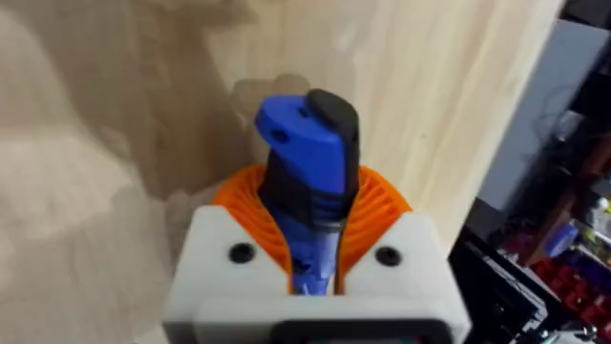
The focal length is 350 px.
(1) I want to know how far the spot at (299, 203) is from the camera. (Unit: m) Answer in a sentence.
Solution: The z-distance from the camera to the spot at (299, 203) is 0.165m.
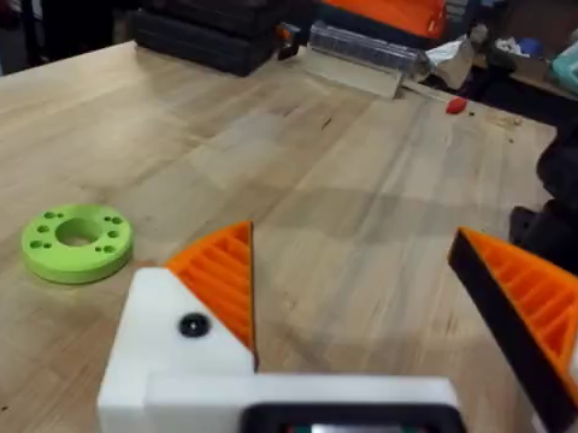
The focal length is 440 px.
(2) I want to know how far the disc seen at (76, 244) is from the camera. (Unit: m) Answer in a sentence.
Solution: The z-distance from the camera to the disc seen at (76, 244) is 0.368m.
